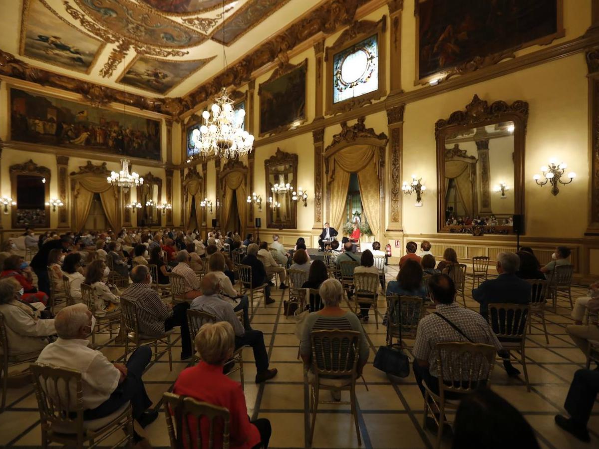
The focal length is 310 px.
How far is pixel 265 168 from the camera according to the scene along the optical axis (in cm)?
1455

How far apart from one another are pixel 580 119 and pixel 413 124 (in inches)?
154

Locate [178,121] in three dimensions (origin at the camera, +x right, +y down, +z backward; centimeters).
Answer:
(-804, -685, -2068)

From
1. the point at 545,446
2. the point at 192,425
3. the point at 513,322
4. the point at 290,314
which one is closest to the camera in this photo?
the point at 192,425

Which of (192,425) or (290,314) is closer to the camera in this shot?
(192,425)

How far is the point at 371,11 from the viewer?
10386 millimetres

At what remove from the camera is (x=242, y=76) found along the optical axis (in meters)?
15.5

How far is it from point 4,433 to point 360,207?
11966mm

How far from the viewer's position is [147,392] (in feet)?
9.71

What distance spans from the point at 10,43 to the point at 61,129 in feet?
14.0

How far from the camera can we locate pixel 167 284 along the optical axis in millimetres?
5884

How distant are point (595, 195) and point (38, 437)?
9.50 metres

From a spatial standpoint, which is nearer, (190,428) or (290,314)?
(190,428)

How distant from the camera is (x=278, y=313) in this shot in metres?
5.44

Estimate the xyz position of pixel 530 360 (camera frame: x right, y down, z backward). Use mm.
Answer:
(2627, 1544, -3496)

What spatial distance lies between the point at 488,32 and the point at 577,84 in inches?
102

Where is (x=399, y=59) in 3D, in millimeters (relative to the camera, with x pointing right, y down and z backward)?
(3174, -5242, -9781)

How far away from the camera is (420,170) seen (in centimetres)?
930

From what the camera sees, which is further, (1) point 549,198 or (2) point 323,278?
(1) point 549,198

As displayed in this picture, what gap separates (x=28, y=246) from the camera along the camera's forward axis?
1187 cm

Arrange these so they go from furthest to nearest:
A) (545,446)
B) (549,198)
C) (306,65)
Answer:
(306,65) → (549,198) → (545,446)

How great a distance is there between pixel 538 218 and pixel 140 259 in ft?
29.2

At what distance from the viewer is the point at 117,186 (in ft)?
60.3
